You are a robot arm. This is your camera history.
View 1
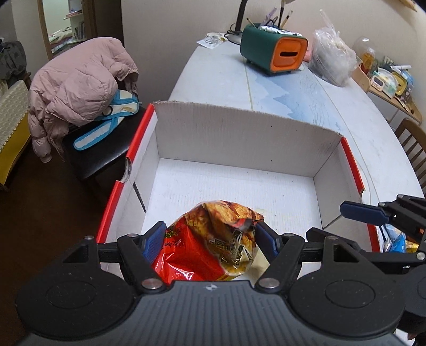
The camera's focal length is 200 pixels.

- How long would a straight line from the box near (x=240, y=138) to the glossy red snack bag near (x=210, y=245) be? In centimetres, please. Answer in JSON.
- {"estimate_cm": 17.6}
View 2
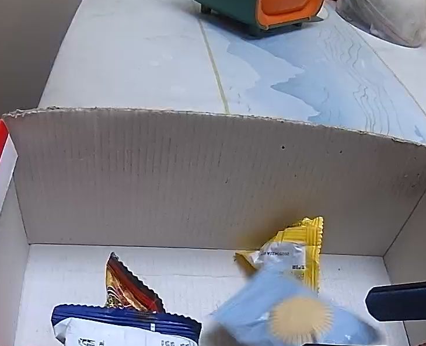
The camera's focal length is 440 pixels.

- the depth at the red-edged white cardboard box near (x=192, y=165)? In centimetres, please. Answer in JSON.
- {"estimate_cm": 25.5}
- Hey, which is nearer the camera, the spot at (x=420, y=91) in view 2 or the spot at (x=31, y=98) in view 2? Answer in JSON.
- {"estimate": "spot at (x=420, y=91) in view 2"}
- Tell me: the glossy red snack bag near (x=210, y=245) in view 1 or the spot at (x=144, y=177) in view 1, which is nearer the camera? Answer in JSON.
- {"estimate": "glossy red snack bag near (x=210, y=245) in view 1"}
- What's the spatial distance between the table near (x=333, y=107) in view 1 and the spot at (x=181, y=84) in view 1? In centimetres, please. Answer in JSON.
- {"estimate_cm": 44.9}
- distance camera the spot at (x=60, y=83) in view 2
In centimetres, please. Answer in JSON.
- {"estimate_cm": 44.3}
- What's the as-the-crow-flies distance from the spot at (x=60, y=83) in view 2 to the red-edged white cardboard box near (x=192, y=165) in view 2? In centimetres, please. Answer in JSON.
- {"estimate_cm": 25.7}
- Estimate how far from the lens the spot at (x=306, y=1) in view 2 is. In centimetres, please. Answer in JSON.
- {"estimate_cm": 64.0}
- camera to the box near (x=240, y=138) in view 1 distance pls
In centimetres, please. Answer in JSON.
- {"estimate_cm": 27.3}
